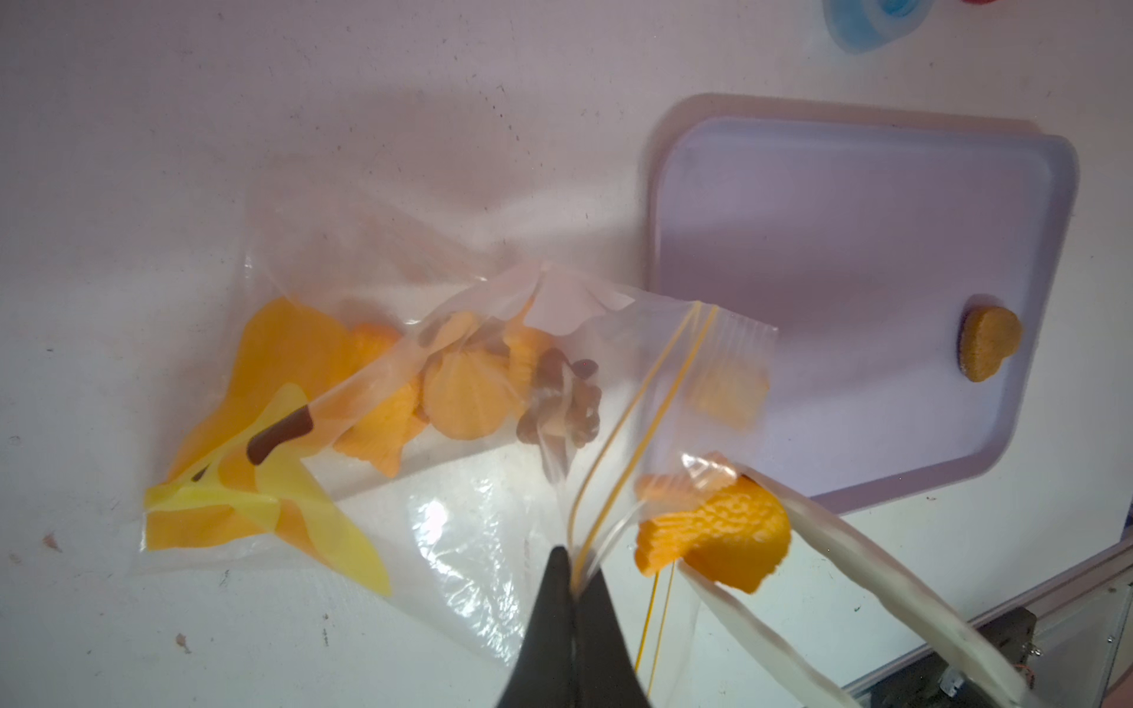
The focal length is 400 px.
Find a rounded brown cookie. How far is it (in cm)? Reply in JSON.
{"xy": [993, 328], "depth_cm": 27.3}
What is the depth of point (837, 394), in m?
0.26
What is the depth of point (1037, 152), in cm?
26.1
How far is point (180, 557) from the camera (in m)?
0.17
